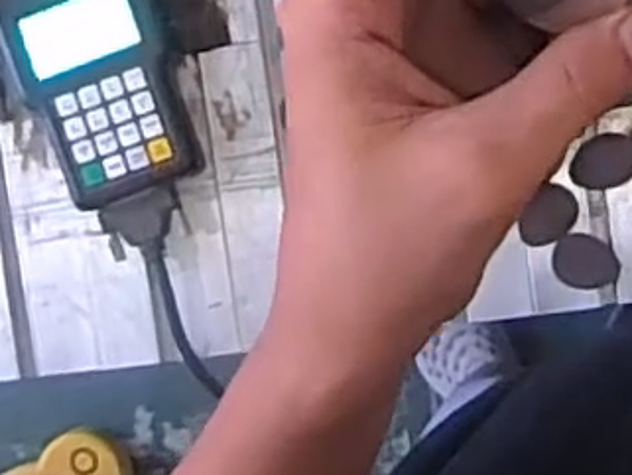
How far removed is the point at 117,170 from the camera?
763 millimetres

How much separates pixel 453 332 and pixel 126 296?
718 millimetres

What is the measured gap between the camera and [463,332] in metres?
1.46

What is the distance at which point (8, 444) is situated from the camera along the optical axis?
64.31 inches

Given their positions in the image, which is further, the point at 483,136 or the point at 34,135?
the point at 34,135

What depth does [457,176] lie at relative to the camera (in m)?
0.26

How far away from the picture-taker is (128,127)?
2.500 feet

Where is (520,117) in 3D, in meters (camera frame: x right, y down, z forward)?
(0.046, -0.027, 0.259)

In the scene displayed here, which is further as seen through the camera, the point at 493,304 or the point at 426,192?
the point at 493,304

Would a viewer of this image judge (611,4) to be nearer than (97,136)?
Yes

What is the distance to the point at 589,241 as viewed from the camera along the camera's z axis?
750 millimetres

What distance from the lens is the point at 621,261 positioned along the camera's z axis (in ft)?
2.47

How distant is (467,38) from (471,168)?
0.05 meters

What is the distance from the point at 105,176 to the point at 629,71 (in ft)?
1.77

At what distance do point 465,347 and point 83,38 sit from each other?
2.684 feet

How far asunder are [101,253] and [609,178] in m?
0.35

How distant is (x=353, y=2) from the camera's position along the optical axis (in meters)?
0.26

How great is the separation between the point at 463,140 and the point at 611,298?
1.724 ft

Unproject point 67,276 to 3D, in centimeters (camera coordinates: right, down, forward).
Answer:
(-17.0, 2.7, 80.6)

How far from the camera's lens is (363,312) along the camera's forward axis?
278 millimetres

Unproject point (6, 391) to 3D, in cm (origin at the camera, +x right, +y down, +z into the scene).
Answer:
(-42.8, 21.4, 162.4)
